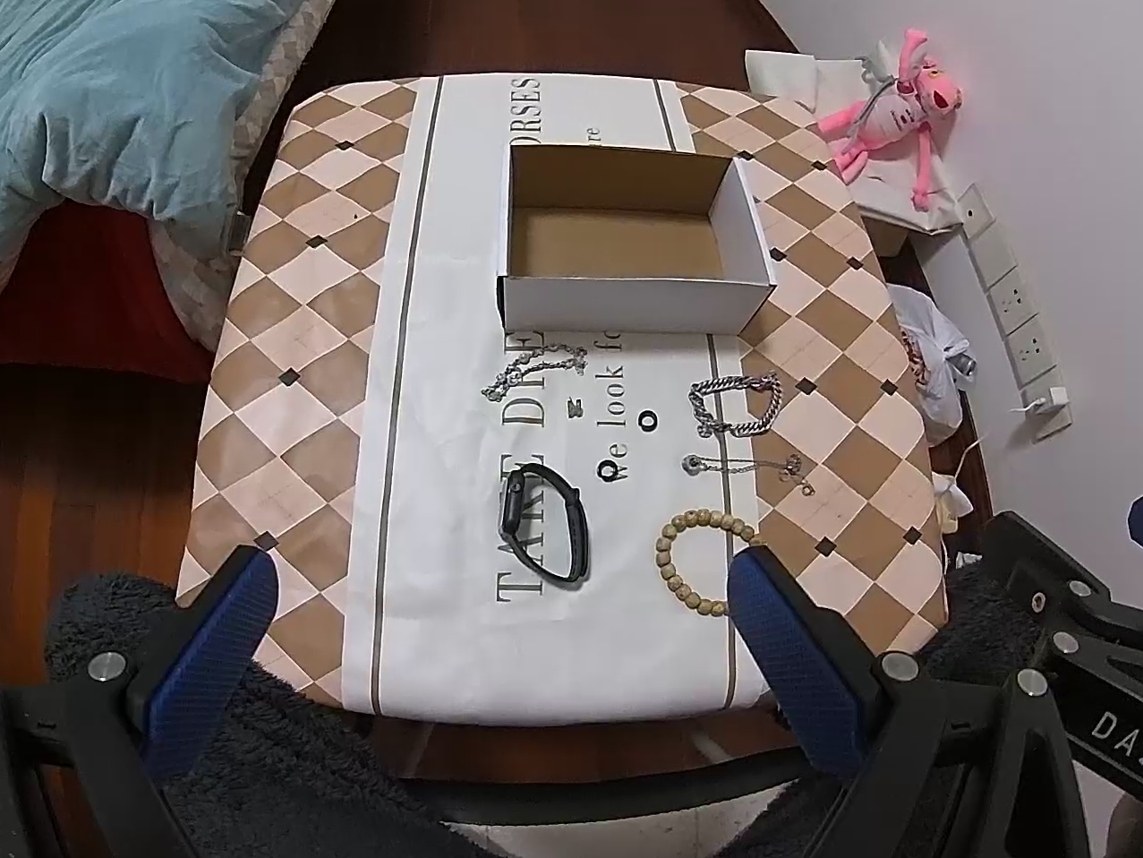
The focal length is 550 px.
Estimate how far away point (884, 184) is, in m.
0.759
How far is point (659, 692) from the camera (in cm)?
29.4
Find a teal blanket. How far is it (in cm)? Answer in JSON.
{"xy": [94, 61], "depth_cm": 33.8}
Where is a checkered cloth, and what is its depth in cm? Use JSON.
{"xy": [278, 445], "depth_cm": 36.1}
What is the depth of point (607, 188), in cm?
40.5
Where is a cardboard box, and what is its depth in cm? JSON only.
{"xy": [617, 239], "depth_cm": 41.5}
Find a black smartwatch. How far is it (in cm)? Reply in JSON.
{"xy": [512, 506], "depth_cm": 32.6}
